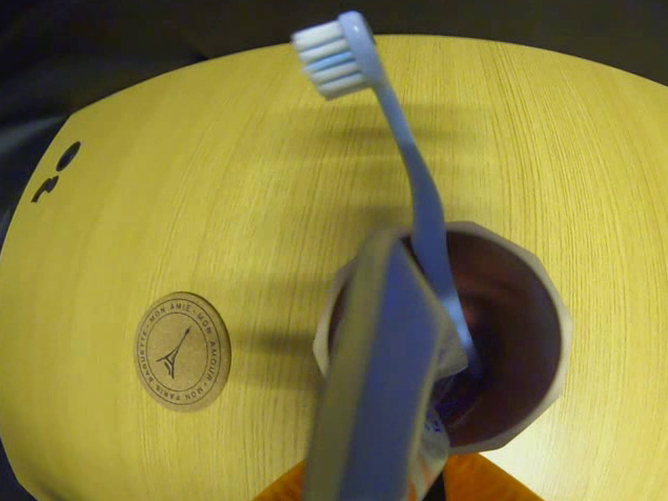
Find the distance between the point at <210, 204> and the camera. 257 mm
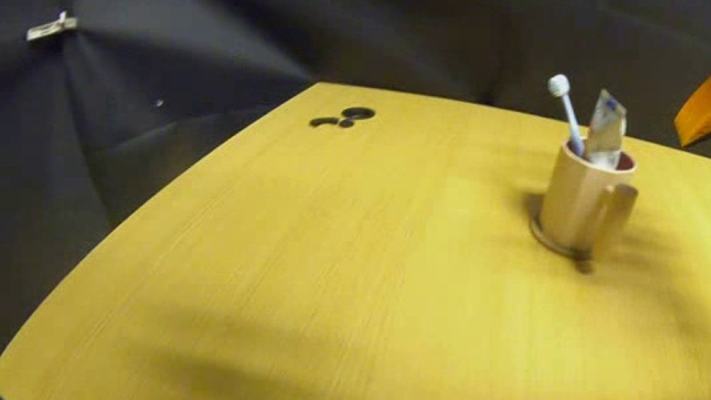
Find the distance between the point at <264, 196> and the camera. 483 mm
